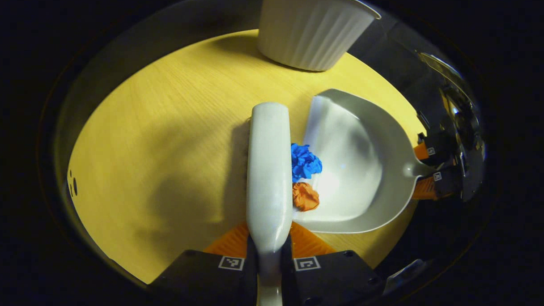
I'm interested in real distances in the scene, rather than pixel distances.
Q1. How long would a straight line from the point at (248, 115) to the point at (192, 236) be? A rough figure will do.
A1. around 19 cm

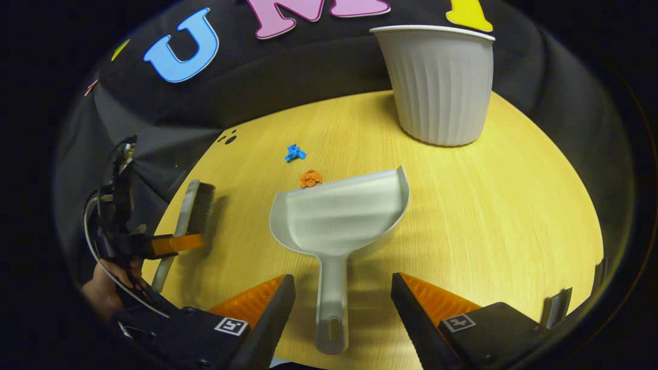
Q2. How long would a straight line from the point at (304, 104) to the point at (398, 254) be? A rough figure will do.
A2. around 61 cm

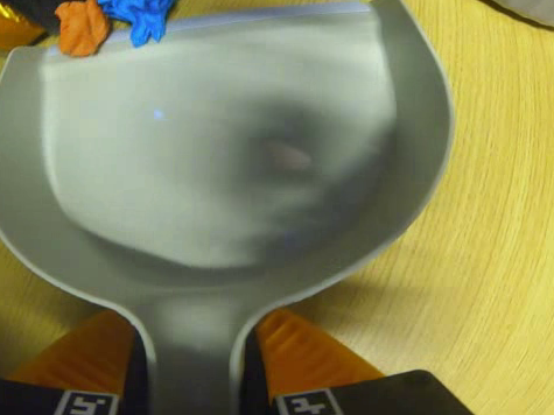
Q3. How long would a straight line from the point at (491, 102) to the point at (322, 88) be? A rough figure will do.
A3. around 10 cm

